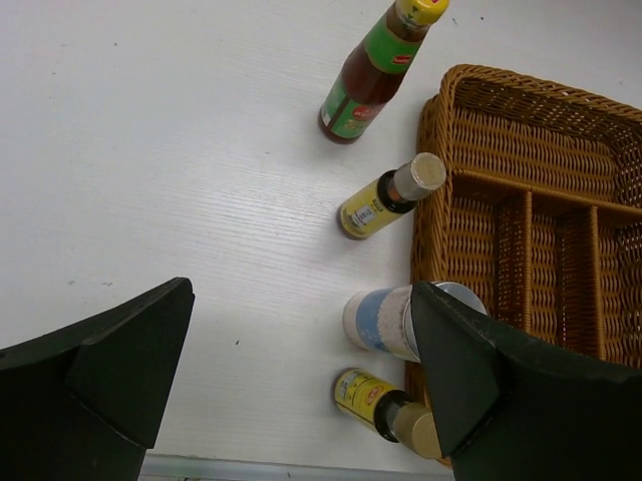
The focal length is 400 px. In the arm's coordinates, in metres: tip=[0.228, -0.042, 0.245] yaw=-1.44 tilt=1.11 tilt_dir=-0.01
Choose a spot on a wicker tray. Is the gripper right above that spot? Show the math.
Wicker tray: at (527, 202)
Where the gripper would land: (242, 312)
Gap right in the image ≈ 0.278 m
Gap up in the image ≈ 0.112 m
Image right, in the arm's axes = (cos(yaw), sin(yaw)) = (cos(-1.44), sin(-1.44)) = (0.130, -0.991)
Image up, in the arm's axes = (-sin(yaw), cos(yaw)) = (0.991, 0.130)
Move = gap right · image right + gap up · image up = 0.278 · (0.130, -0.991) + 0.112 · (0.991, 0.130) = (0.147, -0.261) m
Goal = tip + move = (0.228, -0.042) + (0.147, -0.261) = (0.375, -0.303) m
Length of the move = √(0.147² + (-0.261)²) = 0.300 m
Lined up (within 0.02 m)? 0.300 ≥ 0.02, so no
